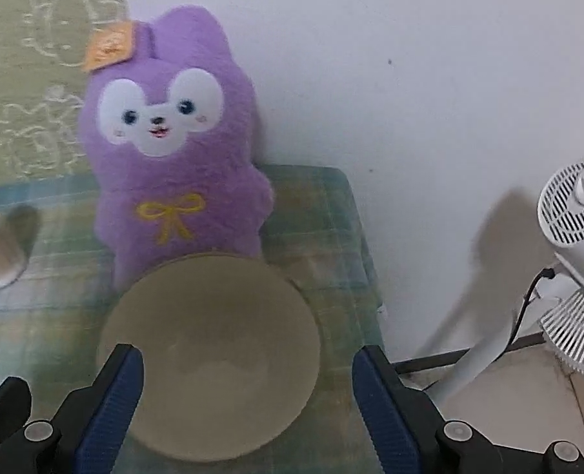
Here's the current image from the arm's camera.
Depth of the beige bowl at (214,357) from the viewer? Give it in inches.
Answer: 9.6 inches
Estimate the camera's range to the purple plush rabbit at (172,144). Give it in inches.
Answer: 9.9 inches
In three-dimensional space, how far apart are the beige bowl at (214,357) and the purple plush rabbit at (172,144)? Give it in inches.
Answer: 5.6 inches
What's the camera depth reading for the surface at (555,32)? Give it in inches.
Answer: 12.6 inches
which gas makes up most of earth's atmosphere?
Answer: nitrogen
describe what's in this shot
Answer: A purple plush toy sits behind a round beige dish on a table against a pale wall, with a white slatted object at the right edge and dark gripper fingers at the bottom.
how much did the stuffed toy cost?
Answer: can't tell from the photo
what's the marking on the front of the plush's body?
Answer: There's a yellow bow shape on its chest.
